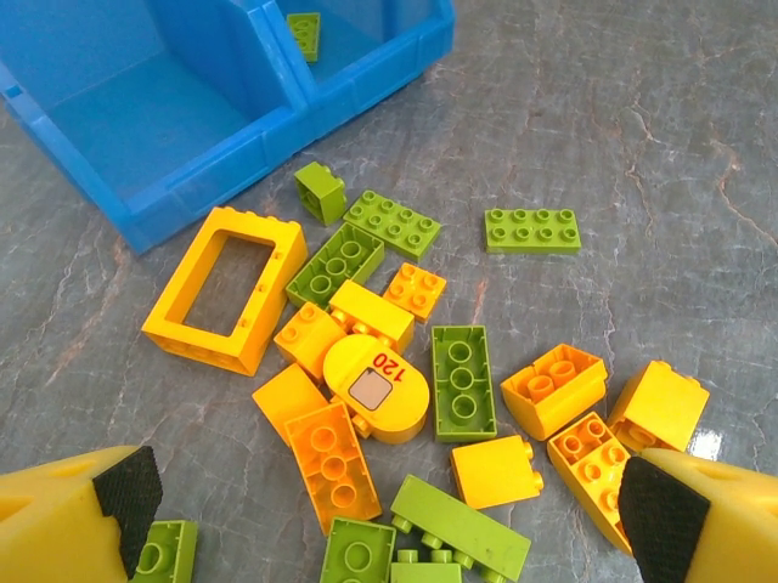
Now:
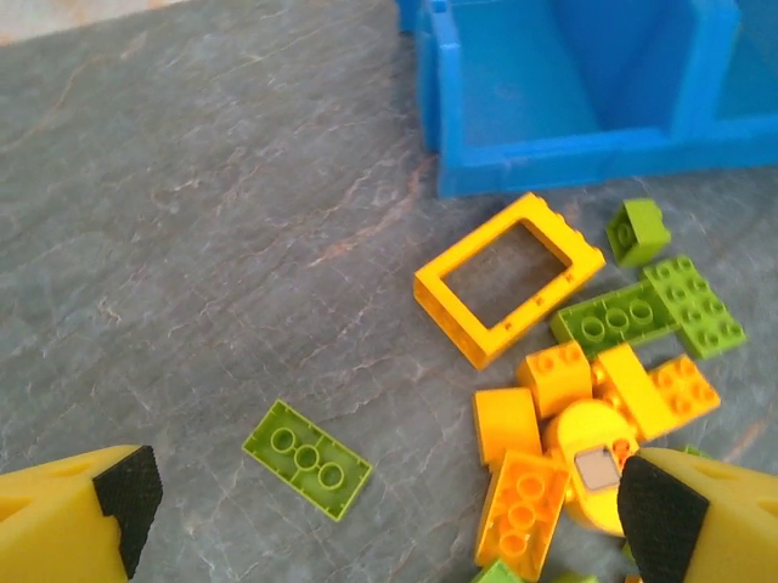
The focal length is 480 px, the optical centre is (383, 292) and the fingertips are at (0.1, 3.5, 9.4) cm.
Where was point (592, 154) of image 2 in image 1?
[244, 151]
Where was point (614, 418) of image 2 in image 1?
[365, 342]
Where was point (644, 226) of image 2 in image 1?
[319, 184]
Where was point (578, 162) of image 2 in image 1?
[236, 162]
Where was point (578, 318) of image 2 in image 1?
[305, 283]
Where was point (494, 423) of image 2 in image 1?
[279, 409]
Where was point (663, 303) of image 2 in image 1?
[365, 234]
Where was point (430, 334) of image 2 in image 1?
[195, 372]
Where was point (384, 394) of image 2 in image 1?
[178, 451]
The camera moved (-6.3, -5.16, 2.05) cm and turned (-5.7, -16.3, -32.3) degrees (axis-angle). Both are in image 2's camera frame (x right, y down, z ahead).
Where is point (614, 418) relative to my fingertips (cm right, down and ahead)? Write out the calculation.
Same point in image 1: (365, 342)
Lens distortion: small
Corrected for the turn = (365, 342) rotated by (5.7, 16.3, 32.3) degrees = (485, 317)
Shift in x = 485 - 614 = -129 px
Pixels from centre = 485 - 383 = 102 px
Depth = (focal length * move right - pixels from centre * move ahead) / shift = (480 * (-6.3) - 102 * 2.05) / (-129) = (-3024 - 209.1) / (-129) = -3233.1 / (-129) = 25.1 cm
Right of the camera: about 12.2 cm
Down from the camera: about 6.6 cm
From the fingertips = (right, down, depth) - fingertips = (12.2, 6.6, 25.1) - (0.1, 3.5, 9.4) = (12.1, 3.1, 15.7) cm
Between the fingers? no
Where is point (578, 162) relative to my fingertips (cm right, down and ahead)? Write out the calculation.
Same point in image 1: (236, 162)
Lens distortion: small
Corrected for the turn = (236, 162) rotated by (5.7, 16.3, 32.3) degrees = (473, 92)
Shift in x = 473 - 578 = -105 px
Pixels from centre = 473 - 383 = 90 px
Depth = (focal length * move right - pixels from centre * move ahead) / shift = (480 * (-6.3) - 90 * 2.05) / (-105) = (-3024 - 184.5) / (-105) = -3208.5 / (-105) = 30.6 cm
Right of the camera: about 12.5 cm
Down from the camera: about -8.4 cm
From the fingertips = (right, down, depth) - fingertips = (12.5, -8.4, 30.6) - (0.1, 3.5, 9.4) = (12.4, -11.9, 21.2) cm
Between the fingers? no
